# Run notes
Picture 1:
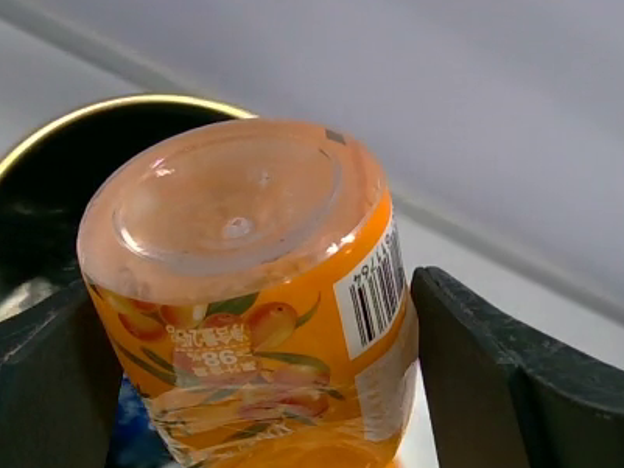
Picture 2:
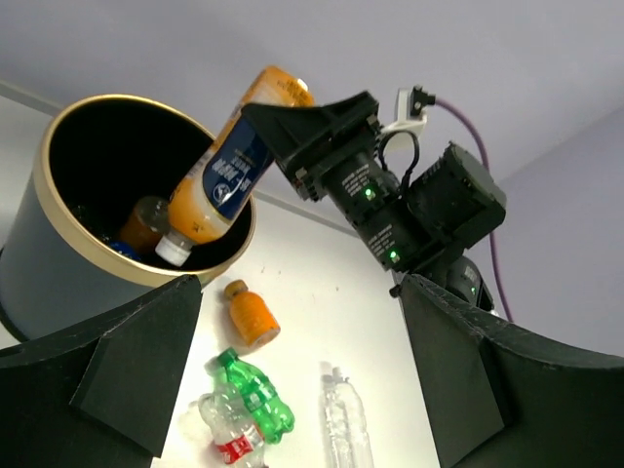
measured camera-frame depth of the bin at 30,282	15 in
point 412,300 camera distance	5 in
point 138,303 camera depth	4 in
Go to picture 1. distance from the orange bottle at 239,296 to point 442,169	24 in
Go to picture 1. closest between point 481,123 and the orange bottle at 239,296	The orange bottle at 239,296
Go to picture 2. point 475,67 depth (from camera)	28 in
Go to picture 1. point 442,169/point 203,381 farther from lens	Point 442,169
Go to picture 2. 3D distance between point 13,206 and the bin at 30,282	9 in
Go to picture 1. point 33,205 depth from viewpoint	12 in
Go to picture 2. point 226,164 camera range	14 in
